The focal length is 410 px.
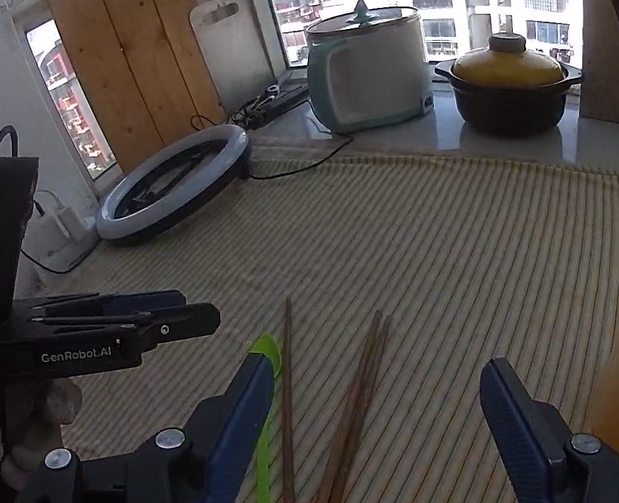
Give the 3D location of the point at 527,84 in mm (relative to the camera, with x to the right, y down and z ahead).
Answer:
(246, -198, 393)

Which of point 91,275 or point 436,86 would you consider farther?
point 436,86

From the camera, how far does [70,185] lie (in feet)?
1.816

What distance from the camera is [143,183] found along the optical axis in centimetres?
61.2

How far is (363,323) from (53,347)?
221 mm

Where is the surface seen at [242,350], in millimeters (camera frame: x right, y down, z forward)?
(-55, 79, 318)

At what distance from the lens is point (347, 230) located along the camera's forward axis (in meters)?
0.392

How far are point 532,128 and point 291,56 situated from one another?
0.567 metres

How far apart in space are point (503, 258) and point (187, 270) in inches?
12.23

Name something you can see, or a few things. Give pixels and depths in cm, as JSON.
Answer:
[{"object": "green plastic spoon", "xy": [265, 481], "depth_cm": 22.8}]

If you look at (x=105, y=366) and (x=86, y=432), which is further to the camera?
(x=86, y=432)

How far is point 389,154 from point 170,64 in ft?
1.406

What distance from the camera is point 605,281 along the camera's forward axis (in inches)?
10.04

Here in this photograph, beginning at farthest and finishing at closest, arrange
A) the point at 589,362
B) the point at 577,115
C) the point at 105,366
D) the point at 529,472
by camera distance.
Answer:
the point at 577,115 > the point at 589,362 > the point at 105,366 > the point at 529,472

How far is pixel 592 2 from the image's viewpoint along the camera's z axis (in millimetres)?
349

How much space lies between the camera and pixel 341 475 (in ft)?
0.714

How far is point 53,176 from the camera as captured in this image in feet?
1.707

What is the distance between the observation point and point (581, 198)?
0.328m
